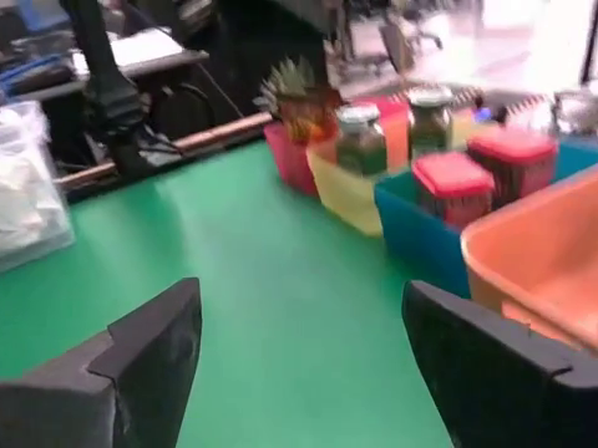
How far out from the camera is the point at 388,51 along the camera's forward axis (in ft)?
14.684

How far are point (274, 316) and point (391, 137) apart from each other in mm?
300

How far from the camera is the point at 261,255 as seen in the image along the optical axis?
0.427m

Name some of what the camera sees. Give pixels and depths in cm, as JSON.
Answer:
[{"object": "pink bin", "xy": [288, 156], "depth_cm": 53.3}, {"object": "blue bin", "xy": [411, 235], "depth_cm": 35.4}]

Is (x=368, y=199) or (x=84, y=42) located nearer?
(x=368, y=199)

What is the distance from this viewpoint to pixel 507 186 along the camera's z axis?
0.368m

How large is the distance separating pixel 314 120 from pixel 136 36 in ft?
2.942

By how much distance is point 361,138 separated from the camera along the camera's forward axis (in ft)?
1.375

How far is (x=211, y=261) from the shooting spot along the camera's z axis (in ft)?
1.415

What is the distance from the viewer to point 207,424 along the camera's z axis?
262 millimetres

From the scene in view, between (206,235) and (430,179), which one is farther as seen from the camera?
(206,235)

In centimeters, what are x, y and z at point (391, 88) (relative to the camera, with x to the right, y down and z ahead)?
(87.7, -129.0, 392.6)

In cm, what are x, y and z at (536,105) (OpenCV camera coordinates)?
(168.4, -84.9, 299.3)

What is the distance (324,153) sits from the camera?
489 mm

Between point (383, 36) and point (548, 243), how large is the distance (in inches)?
187.39

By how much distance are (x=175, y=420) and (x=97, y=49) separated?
624mm

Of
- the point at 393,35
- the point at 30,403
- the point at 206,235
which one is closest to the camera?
the point at 30,403

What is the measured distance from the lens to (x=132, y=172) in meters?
0.671
